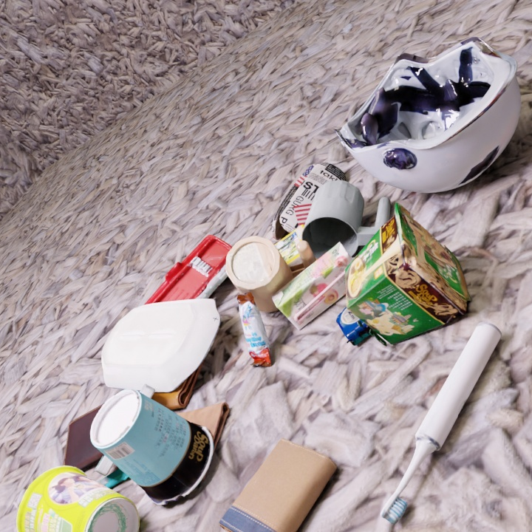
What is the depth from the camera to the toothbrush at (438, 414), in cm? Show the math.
Edge pixels: (491, 324), (378, 531)
Real span across the line of sight ≈ 22.5 cm
Span in pixels = sqrt((491 - 378)^2 + (531 - 324)^2) = 236 px
Focal length ≈ 680 px
Depth = focal length * real span / span in pixels = 680 * 22.5 / 236 = 64.8 cm
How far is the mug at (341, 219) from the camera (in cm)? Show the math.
Edge pixels: (306, 217), (389, 217)
Real span across the line of sight ≈ 12.3 cm
Span in pixels = 389 - 306 = 83 px
Depth = focal length * real span / span in pixels = 680 * 12.3 / 83 = 100.8 cm
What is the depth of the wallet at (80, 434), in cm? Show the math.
Edge pixels: (80, 416), (84, 471)
Real span across the line of sight ≈ 8.3 cm
Span in pixels = sqrt((84 - 80)^2 + (471 - 416)^2) = 55 px
Depth = focal length * real span / span in pixels = 680 * 8.3 / 55 = 102.6 cm
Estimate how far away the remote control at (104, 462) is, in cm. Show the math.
Edge pixels: (146, 385), (101, 475)
Real span across the line of sight ≈ 14.2 cm
Span in pixels = sqrt((146 - 101)^2 + (475 - 385)^2) = 101 px
Depth = focal length * real span / span in pixels = 680 * 14.2 / 101 = 95.6 cm
